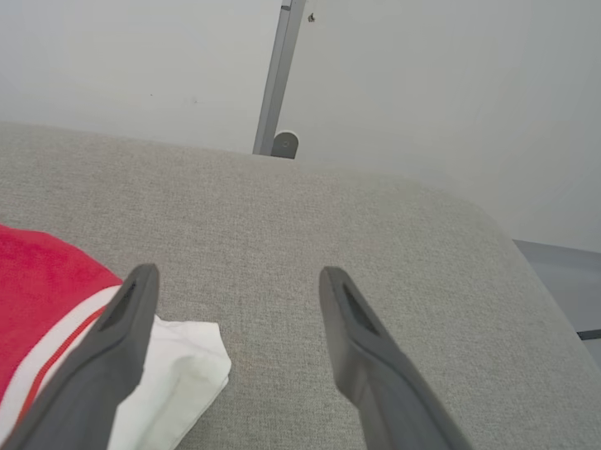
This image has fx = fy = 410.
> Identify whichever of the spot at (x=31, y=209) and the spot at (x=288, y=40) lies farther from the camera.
spot at (x=288, y=40)
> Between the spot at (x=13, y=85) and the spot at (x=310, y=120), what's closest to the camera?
spot at (x=13, y=85)
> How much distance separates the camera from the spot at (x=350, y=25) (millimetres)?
591
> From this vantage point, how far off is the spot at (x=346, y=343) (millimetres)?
87
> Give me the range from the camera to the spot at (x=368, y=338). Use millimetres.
86
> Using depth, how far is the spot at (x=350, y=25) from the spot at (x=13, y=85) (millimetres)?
487
